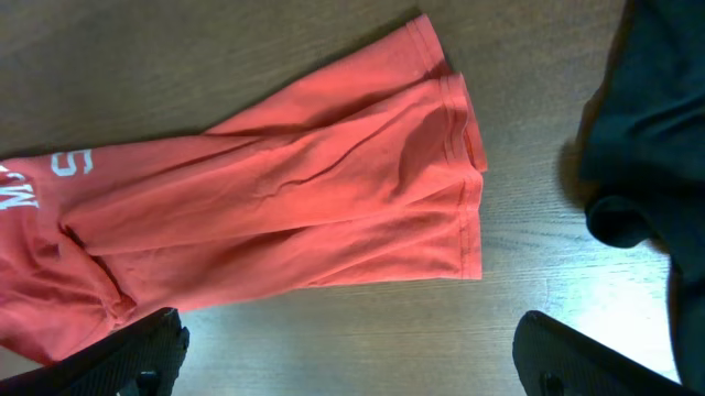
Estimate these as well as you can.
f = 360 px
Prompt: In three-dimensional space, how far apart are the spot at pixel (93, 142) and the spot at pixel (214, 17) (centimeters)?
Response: Somewhere around 18.8 centimeters.

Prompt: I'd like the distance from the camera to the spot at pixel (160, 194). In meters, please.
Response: It's 0.329 meters away.

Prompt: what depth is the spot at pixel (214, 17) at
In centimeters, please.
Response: The spot at pixel (214, 17) sits about 28.9 centimeters away.

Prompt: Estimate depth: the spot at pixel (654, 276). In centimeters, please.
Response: The camera is 26.2 centimeters from the spot at pixel (654, 276).

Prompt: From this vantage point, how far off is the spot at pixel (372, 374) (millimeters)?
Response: Roughly 355 millimeters from the viewpoint.

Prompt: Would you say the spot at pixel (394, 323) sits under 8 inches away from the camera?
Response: Nope

